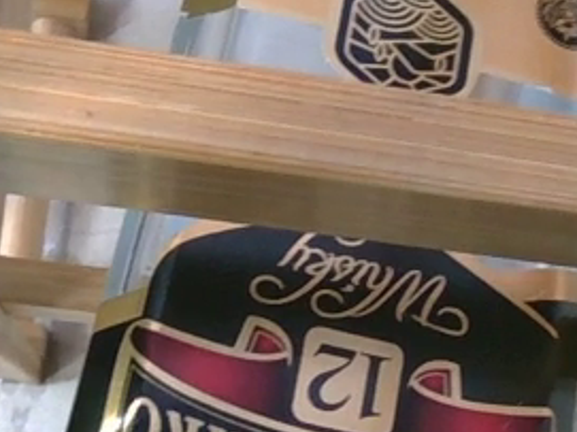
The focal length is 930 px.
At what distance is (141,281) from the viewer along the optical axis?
0.380 ft

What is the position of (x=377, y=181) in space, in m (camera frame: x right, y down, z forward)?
(0.007, -0.003, 0.076)

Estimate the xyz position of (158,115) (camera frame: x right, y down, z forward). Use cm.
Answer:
(-1.0, -0.8, 7.5)

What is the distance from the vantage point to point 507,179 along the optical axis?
0.077 meters

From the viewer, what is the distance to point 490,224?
0.083 metres

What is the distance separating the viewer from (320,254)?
11.5cm

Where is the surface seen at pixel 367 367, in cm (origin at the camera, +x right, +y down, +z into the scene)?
(1.0, 1.9, 11.4)

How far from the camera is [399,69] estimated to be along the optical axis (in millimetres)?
119

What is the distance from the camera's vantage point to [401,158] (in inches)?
3.00

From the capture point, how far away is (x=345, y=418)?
0.367ft

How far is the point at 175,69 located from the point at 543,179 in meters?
0.031

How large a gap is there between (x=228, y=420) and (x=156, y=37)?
19.3 cm

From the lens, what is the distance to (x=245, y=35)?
117mm

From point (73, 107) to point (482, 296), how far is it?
0.209 ft

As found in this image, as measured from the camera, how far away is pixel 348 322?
114mm
